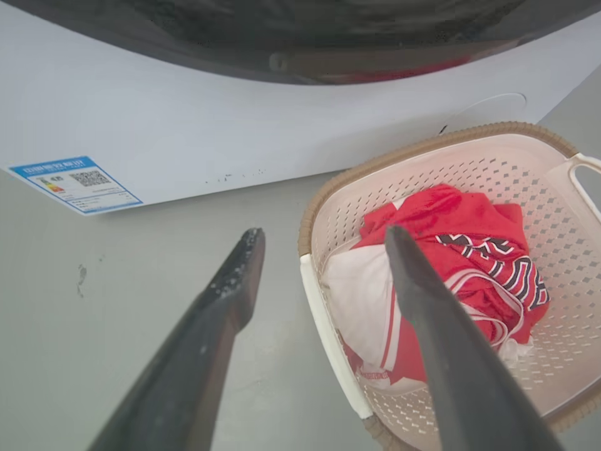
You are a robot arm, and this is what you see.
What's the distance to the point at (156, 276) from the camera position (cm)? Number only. 41.1
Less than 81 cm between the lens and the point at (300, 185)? yes
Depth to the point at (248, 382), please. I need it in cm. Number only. 36.3
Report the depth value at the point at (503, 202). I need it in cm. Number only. 37.1
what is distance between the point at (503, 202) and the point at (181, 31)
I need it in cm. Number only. 39.2
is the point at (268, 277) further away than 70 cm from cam no
